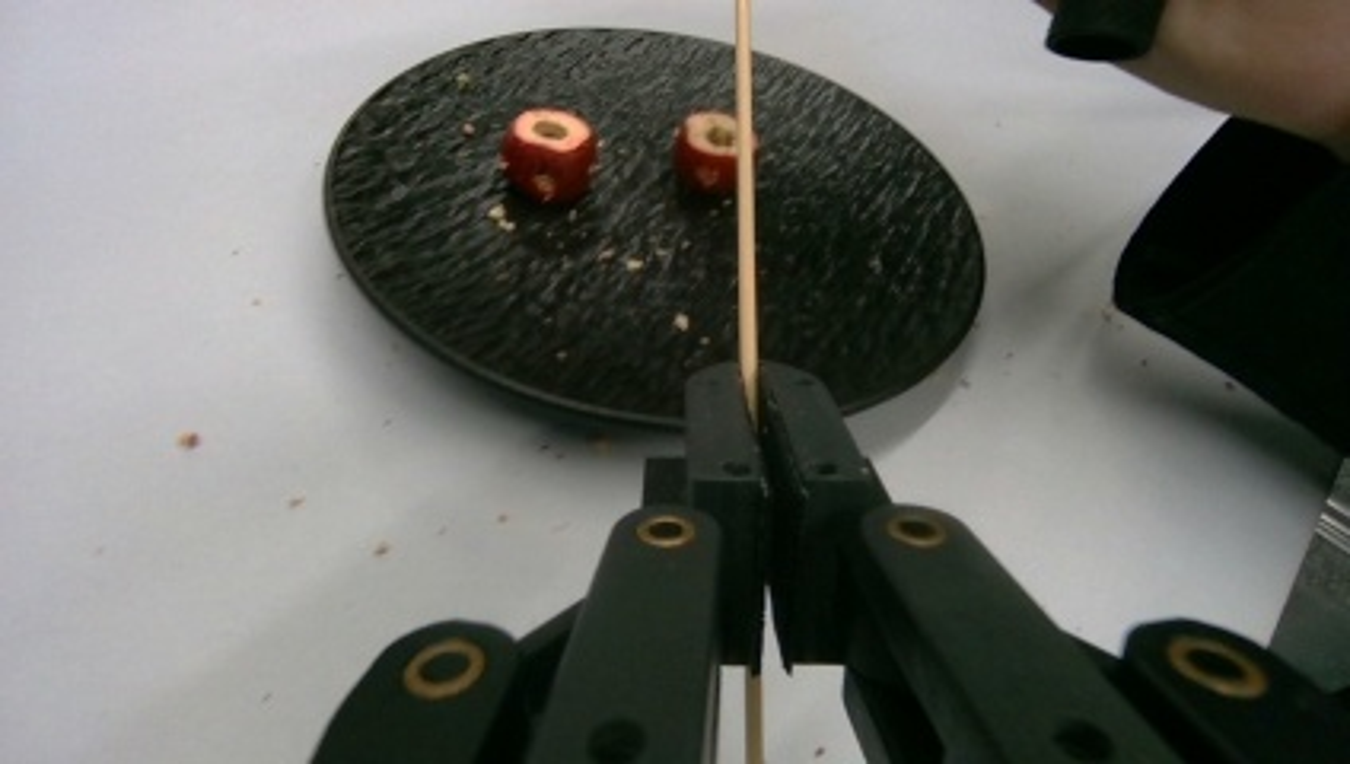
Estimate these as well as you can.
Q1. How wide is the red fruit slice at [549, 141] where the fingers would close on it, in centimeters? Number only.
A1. 3.0

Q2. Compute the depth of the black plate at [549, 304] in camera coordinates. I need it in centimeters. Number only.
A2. 19.3

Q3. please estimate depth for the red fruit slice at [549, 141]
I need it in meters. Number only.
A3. 0.215

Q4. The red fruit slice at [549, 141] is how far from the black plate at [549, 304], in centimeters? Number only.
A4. 5.8

